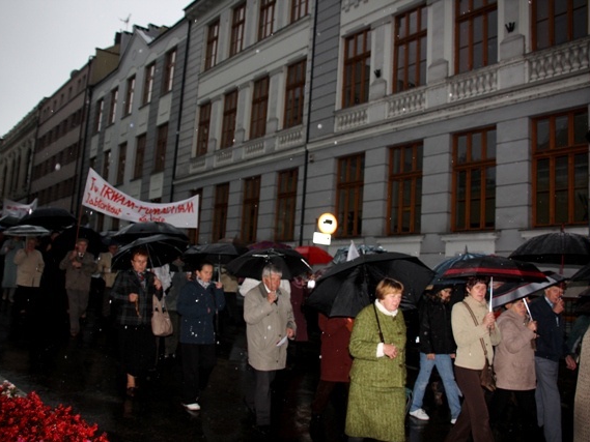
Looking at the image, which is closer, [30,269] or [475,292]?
[475,292]

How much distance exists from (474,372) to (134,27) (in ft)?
115

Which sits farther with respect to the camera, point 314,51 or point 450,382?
point 314,51

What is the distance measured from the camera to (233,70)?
77.6ft

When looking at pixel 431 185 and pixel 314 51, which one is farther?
pixel 314 51

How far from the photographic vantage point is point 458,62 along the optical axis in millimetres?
14402

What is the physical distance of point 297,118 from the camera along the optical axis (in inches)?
786

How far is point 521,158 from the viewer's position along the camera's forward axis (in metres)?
12.5

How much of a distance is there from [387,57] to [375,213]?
4723 mm

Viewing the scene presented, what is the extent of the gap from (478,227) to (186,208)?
7077mm

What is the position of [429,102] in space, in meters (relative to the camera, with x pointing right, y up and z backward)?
(3.61, 3.17, -14.74)

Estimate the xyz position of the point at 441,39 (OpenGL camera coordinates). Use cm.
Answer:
(393, 488, -1479)

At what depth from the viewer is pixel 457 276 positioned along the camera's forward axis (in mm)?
5951

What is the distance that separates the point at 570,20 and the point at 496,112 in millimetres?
2463

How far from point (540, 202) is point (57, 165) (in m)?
43.2

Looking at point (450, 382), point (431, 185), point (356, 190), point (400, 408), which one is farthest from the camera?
point (356, 190)

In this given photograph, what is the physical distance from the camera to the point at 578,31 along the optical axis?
1195cm

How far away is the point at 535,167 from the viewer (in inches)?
489

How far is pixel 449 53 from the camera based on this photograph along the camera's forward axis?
14.5m

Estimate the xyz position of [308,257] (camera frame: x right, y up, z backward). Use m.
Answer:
(0.35, -0.95, -14.45)

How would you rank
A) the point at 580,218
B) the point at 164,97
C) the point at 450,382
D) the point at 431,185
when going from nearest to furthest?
the point at 450,382 < the point at 580,218 < the point at 431,185 < the point at 164,97

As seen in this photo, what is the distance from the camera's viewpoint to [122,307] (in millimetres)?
7250

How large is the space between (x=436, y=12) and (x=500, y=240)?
669 centimetres
